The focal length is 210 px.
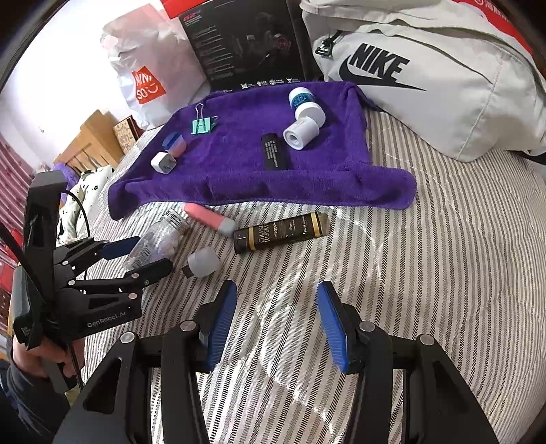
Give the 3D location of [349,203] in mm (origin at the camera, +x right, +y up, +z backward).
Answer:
(63, 25, -175)

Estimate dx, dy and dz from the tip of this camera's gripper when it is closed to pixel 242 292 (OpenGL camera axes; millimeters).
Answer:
(-30, -13, -35)

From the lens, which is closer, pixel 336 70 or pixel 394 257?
pixel 394 257

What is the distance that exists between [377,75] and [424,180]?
0.146 metres

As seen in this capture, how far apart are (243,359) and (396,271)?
13.5 centimetres

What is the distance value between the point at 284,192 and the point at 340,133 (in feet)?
0.381

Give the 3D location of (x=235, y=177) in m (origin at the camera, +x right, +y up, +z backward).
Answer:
(-0.038, 0.049, -0.180)

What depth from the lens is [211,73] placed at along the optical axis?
332 mm

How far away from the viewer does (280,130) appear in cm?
25.4

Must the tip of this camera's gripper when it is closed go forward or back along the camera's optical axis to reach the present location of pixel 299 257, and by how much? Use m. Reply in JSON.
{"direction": "forward", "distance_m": 0.039}

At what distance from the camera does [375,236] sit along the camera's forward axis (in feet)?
0.526

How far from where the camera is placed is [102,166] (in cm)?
82.5

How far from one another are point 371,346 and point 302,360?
3.22 inches

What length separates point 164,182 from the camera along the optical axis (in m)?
0.213

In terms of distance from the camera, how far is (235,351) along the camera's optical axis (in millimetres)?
140

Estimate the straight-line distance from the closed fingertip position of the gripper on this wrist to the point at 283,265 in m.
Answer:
0.041

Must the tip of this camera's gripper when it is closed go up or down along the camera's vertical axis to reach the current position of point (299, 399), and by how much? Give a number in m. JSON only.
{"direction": "down", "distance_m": 0.081}

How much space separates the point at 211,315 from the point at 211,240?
12.5cm

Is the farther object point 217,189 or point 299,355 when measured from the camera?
point 217,189

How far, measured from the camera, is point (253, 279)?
0.168 m

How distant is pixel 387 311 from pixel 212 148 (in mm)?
288

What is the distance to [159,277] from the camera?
17.0 cm

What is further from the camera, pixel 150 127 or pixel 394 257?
pixel 150 127

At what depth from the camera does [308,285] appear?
0.155m

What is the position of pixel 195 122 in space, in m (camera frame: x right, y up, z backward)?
(-0.139, 0.187, -0.303)

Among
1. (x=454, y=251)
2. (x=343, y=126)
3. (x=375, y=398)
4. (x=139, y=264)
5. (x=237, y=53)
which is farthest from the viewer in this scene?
(x=237, y=53)

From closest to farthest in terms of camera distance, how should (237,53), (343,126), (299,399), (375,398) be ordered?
1. (375,398)
2. (299,399)
3. (343,126)
4. (237,53)
